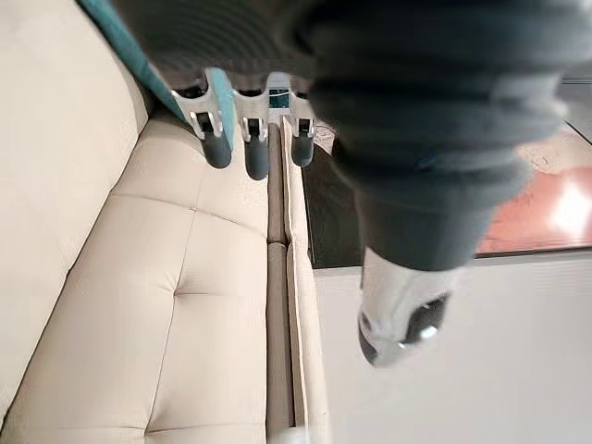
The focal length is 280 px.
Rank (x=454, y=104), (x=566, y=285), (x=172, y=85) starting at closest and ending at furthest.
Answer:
(x=454, y=104) → (x=172, y=85) → (x=566, y=285)

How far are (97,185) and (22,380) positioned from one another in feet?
1.09

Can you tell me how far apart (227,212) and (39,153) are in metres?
0.34

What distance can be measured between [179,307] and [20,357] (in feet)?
0.66

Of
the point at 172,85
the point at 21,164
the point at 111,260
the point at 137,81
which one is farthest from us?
the point at 137,81

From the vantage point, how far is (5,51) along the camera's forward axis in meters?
0.35

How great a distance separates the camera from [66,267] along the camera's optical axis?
1.397 feet

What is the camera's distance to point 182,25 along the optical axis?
6.4 centimetres

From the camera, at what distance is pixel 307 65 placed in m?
0.06

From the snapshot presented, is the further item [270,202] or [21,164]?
[270,202]

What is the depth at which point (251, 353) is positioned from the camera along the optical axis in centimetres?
51.1

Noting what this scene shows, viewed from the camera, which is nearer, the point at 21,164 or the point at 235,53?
the point at 235,53

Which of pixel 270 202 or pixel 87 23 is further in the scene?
pixel 270 202

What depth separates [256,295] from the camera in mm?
596

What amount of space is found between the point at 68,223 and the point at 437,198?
0.57 meters

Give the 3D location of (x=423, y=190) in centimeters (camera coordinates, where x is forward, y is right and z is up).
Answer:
(5.9, 2.5, 0.8)

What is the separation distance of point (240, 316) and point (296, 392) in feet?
0.56

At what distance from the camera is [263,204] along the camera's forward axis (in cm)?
78.3

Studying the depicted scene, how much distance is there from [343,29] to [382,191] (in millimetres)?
32

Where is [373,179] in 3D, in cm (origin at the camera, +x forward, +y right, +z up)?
(6.3, 1.6, 1.1)

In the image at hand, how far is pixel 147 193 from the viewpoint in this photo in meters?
0.59

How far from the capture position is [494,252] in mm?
916

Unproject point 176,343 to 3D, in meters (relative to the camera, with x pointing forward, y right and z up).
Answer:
(0.450, -0.203, -0.185)
